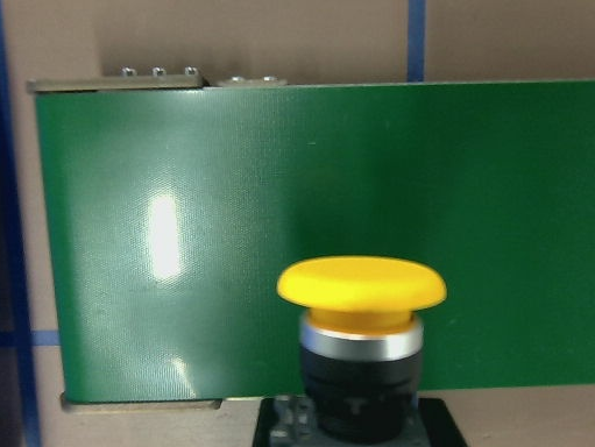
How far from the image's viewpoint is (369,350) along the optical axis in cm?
12.8

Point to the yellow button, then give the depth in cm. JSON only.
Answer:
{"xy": [361, 286], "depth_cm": 13.4}

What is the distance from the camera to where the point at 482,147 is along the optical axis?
254 mm

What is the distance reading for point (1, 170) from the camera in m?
0.326

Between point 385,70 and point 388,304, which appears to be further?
point 385,70

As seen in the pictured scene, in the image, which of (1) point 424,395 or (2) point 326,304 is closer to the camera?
(2) point 326,304

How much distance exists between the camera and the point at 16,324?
0.339m

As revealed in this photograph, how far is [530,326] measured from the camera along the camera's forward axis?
0.265 metres

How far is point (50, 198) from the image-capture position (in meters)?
0.258

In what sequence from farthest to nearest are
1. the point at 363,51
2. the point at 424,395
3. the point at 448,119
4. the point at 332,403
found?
the point at 424,395 > the point at 363,51 > the point at 448,119 > the point at 332,403

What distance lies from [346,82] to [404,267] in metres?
0.186

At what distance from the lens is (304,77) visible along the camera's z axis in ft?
1.040

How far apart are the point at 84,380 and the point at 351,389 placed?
0.187 meters

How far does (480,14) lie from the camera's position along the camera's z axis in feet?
1.023

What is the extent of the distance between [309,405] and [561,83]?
0.196 m

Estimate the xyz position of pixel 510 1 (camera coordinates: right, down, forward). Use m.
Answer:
(0.123, -0.129, 0.311)

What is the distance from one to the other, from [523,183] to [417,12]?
0.123 meters

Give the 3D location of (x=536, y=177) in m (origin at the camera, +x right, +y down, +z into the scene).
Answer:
(0.115, -0.022, 0.256)
